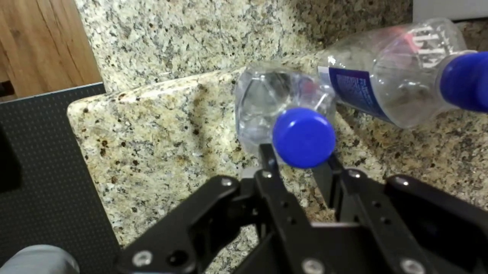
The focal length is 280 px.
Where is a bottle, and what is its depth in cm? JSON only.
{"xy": [404, 72], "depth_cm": 16.8}
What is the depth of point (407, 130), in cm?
33.0
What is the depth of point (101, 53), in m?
0.386
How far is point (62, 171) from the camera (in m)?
1.218
